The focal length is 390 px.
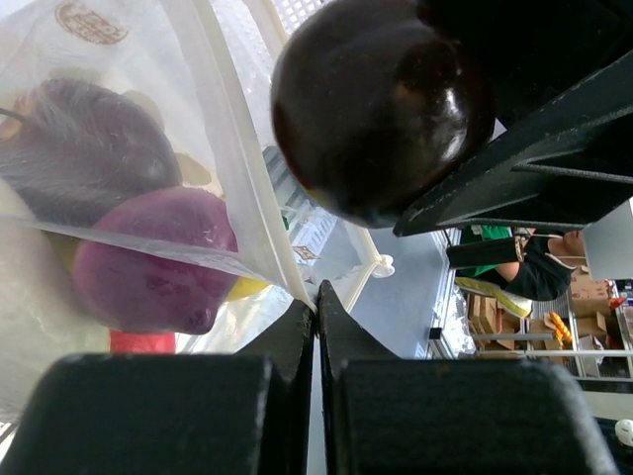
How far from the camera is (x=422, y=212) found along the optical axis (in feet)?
0.323

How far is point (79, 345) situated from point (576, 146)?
240 mm

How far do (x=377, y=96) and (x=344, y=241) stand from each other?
0.508m

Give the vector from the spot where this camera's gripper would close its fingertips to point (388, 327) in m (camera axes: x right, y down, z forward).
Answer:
(0.128, 0.147, 0.530)

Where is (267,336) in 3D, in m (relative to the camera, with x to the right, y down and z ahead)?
(-0.012, 0.024, 0.091)

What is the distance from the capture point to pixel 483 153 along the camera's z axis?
91 mm

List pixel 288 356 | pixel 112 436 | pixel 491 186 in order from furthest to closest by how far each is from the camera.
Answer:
pixel 491 186
pixel 288 356
pixel 112 436

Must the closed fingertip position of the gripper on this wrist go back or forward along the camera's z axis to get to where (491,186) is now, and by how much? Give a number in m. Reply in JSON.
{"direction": "back", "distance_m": 0.052}

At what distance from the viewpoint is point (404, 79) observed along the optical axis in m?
0.094

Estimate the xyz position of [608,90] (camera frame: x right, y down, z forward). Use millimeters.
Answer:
(63, -31, 82)

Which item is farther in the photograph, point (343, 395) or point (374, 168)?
point (374, 168)

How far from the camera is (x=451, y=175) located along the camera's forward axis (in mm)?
95

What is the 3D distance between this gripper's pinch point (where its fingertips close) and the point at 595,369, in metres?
5.000

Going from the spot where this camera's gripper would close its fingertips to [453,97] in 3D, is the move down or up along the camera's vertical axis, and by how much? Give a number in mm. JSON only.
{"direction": "up", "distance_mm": 51}

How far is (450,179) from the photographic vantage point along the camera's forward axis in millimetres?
95

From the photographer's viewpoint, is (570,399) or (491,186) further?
(491,186)

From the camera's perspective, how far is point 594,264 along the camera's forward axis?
97.9 cm

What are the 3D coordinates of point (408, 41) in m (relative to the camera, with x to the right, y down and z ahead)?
(0.023, -0.048, 0.096)

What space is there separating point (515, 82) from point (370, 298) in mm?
529

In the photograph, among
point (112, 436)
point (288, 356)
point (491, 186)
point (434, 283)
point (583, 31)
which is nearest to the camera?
point (112, 436)

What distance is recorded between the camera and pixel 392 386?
1.28 inches

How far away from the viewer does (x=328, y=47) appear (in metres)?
0.103

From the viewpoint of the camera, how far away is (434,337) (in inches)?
32.06

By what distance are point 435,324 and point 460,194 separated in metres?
0.833

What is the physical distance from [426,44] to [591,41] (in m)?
0.065

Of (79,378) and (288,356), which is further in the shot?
(288,356)

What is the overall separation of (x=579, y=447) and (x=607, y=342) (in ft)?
16.587
